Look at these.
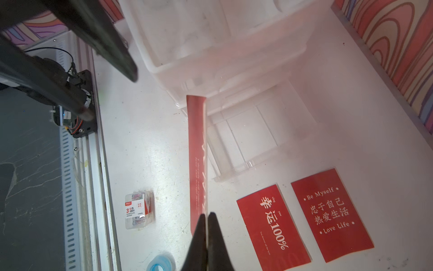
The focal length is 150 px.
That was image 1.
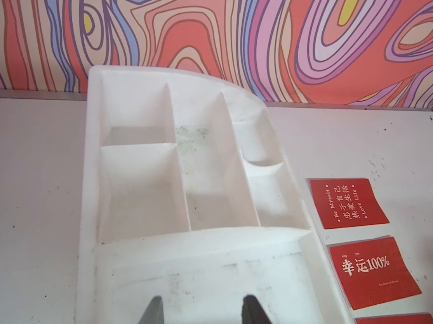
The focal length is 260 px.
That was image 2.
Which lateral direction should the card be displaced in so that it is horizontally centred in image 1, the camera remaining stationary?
left
